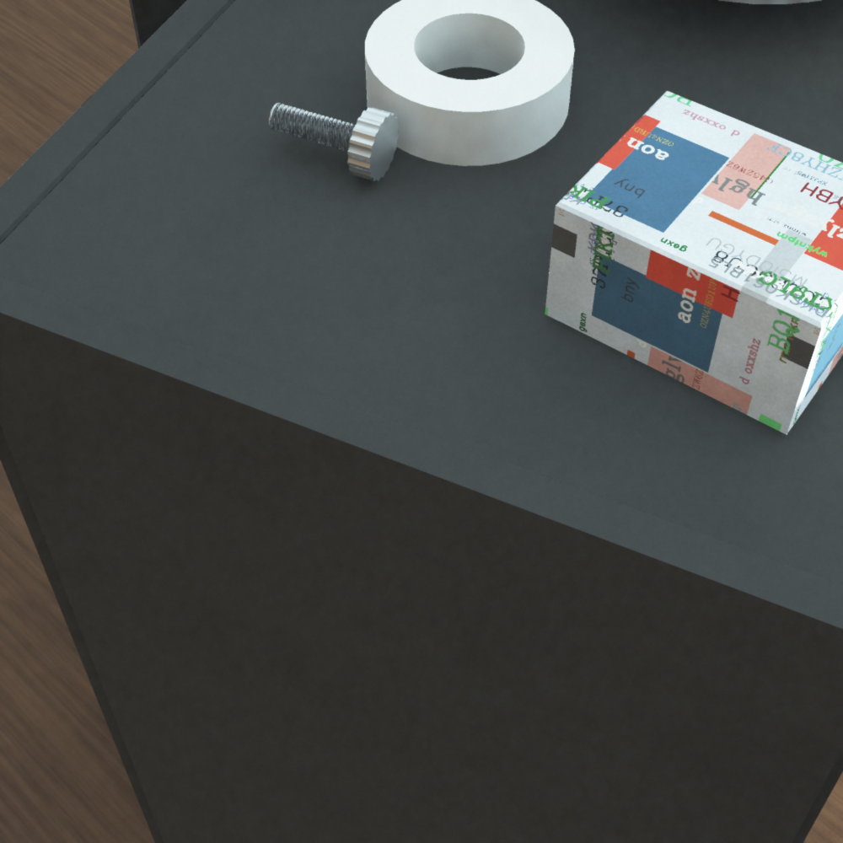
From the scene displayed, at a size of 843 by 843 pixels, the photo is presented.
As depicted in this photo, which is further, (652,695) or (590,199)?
(652,695)

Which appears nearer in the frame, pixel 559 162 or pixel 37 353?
pixel 37 353

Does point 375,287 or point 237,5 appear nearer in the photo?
point 375,287

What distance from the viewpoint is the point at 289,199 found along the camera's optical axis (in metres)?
0.374

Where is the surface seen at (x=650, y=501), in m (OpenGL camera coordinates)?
(0.052, -0.018, -0.309)

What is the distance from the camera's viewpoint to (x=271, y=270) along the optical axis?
0.357m

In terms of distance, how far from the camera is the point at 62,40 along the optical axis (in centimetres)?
132.4

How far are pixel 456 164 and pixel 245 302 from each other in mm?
77

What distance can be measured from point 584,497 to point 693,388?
0.143ft

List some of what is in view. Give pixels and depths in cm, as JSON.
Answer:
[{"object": "box", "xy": [708, 258], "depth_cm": 30.4}, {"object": "bolt", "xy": [358, 140], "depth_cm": 36.6}]

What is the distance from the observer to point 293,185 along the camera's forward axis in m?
0.378

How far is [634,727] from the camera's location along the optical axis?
358 millimetres

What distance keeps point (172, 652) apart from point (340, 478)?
0.521 feet

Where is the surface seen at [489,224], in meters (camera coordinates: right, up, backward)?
(0.018, 0.054, -0.368)

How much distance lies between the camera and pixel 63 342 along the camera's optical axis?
34.4 cm

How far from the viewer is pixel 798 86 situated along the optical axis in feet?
1.330

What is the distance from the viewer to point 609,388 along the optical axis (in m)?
0.330

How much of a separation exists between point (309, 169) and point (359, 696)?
162 millimetres
